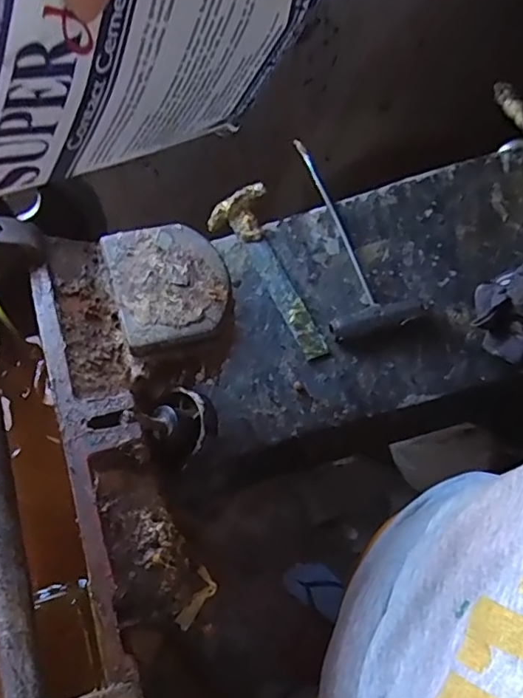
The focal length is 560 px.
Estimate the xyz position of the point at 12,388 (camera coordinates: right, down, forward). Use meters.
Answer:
(-0.176, 0.029, 0.381)

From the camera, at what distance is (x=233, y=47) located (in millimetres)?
312

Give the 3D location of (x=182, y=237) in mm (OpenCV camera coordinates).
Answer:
(-60, -79, 420)

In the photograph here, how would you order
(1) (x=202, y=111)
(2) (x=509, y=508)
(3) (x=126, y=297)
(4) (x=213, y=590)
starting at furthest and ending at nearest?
1. (4) (x=213, y=590)
2. (3) (x=126, y=297)
3. (1) (x=202, y=111)
4. (2) (x=509, y=508)

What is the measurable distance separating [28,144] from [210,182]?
2.540ft

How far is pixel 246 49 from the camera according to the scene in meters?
0.321

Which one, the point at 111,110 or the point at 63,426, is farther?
the point at 63,426

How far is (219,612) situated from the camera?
3.853 feet

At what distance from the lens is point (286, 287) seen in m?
0.593

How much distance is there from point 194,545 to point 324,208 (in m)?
0.905

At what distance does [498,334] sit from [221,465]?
0.298 m

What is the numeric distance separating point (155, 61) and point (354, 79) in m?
0.747

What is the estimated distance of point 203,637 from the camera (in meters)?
1.106

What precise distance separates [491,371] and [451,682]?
0.399 m

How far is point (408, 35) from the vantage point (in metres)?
0.951

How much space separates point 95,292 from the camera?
0.401 m

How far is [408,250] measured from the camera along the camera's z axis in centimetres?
61.7

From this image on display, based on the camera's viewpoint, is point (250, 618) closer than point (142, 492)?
No

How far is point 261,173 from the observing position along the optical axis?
1032 mm

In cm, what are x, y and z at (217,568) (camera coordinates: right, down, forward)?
(-10.5, 51.7, 124.6)

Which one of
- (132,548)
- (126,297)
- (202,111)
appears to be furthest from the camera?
(126,297)

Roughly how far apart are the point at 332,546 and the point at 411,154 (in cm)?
84.7
